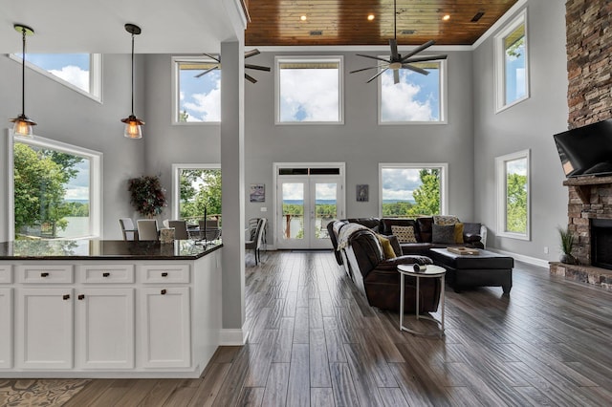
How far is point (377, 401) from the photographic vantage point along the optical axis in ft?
6.26

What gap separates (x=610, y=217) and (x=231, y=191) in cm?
555

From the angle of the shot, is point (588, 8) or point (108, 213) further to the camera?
point (108, 213)

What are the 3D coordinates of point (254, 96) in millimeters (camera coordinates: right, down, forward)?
(-1409, -2963, 8164)

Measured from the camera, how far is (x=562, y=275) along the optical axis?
16.1 feet

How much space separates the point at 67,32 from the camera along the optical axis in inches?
106

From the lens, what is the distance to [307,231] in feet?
27.0

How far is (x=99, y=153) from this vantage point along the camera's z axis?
6.36 metres

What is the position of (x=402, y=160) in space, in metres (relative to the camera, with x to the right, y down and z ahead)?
(2.64, -1.19, 8.13)

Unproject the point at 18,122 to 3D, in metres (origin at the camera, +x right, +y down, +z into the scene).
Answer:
(-2.62, -0.74, 2.70)

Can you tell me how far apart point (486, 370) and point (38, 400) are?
3.14 metres

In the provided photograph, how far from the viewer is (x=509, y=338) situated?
2773 mm

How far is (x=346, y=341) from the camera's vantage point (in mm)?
2736

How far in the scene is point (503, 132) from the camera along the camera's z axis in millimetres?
6891

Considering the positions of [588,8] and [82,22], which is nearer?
[82,22]

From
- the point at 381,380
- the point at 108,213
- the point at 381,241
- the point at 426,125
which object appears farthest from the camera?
the point at 426,125

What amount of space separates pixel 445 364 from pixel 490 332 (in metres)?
0.92

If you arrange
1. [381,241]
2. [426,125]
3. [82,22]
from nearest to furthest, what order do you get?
[82,22] → [381,241] → [426,125]

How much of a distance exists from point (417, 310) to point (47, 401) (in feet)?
10.5

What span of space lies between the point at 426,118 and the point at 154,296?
806 cm

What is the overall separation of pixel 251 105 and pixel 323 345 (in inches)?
275

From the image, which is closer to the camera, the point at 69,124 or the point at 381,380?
the point at 381,380

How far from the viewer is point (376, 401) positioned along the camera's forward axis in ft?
6.26
